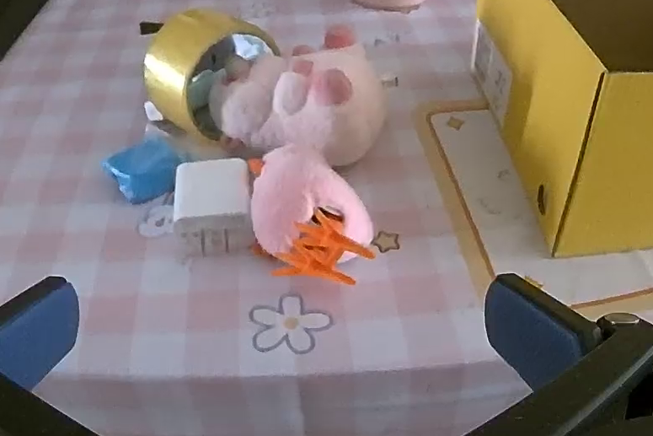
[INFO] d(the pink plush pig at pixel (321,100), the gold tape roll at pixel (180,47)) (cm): 9.4
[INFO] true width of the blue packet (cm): 4.4
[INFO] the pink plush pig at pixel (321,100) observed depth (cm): 36.2
